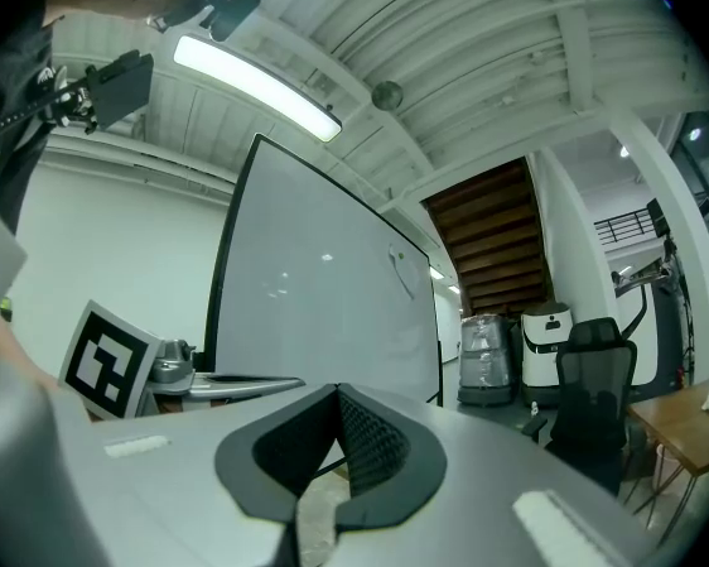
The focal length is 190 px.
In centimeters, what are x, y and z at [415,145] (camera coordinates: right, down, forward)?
(54.4, -118.0, 142.2)

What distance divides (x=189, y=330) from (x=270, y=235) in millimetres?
1556

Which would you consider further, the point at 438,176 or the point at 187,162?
the point at 438,176

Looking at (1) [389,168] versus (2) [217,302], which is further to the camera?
(1) [389,168]

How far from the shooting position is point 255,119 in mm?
1201

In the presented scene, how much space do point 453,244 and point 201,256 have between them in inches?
117.56

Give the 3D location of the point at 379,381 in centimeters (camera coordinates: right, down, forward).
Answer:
(9.1, 34.6, 62.5)

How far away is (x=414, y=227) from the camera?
2.676 meters

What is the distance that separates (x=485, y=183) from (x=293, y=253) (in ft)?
7.405

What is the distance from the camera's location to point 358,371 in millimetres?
560

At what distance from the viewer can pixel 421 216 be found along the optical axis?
7.649ft

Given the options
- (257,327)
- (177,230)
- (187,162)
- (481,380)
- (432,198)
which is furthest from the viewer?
(432,198)

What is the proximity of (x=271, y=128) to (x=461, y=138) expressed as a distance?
5.670 feet

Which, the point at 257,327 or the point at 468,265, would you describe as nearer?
the point at 257,327

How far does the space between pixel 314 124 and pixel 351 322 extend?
1328mm

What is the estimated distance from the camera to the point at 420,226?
258.0cm

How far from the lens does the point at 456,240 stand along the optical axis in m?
2.379

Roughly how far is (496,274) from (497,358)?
3.996 feet

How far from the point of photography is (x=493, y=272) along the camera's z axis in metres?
2.449

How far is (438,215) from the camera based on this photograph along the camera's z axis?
7.500ft

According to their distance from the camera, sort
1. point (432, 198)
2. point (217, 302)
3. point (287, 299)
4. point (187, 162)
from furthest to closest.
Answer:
point (432, 198) → point (187, 162) → point (287, 299) → point (217, 302)

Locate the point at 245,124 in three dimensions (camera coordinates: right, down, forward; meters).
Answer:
(-0.910, -1.402, 1.220)

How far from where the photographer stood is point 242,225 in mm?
389
